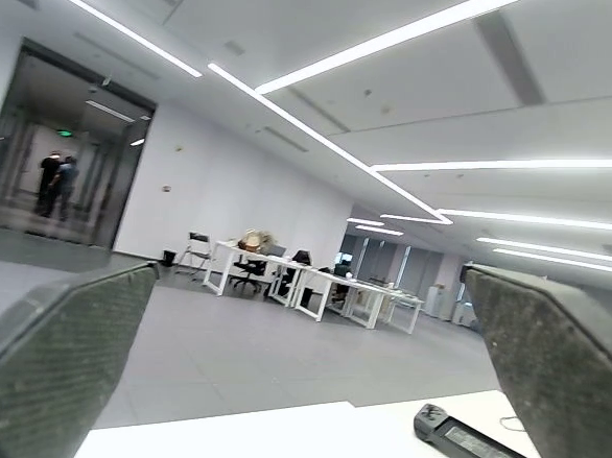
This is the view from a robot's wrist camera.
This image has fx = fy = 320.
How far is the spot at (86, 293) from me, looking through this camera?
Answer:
63 mm
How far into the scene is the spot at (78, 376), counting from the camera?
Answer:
60 mm
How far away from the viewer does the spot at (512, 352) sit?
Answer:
68 mm
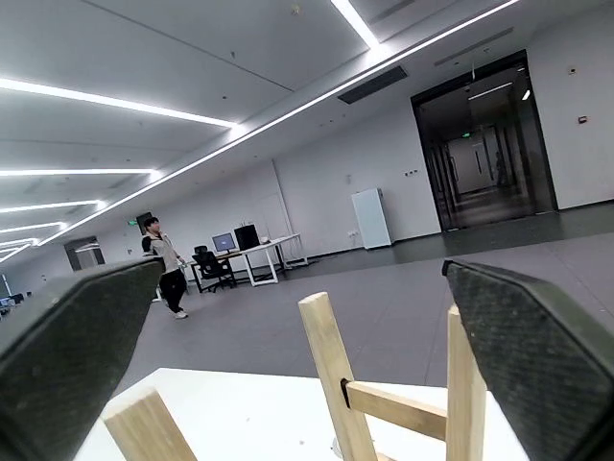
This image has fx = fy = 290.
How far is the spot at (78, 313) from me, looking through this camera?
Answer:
61 mm
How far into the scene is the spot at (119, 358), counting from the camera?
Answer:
74 mm
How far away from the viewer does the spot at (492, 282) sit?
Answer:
73 mm
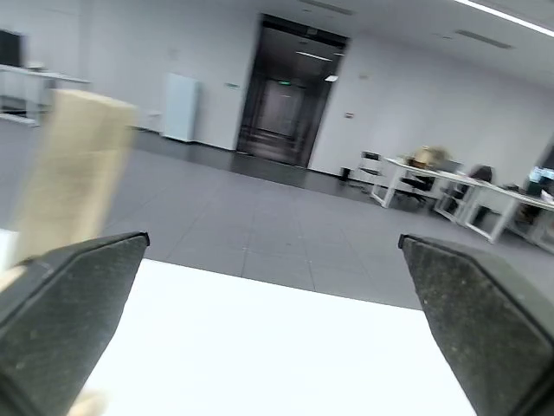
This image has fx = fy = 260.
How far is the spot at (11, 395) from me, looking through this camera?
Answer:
45 mm
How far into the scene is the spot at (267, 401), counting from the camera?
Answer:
252 mm
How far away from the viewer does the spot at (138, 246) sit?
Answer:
92 mm
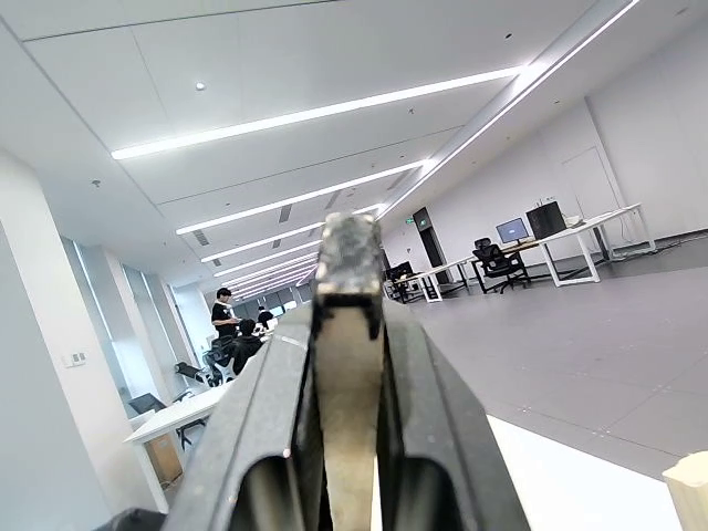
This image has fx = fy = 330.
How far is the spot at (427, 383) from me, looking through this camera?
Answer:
64 mm
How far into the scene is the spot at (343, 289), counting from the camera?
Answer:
62 mm
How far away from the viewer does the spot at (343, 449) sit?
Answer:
81 mm
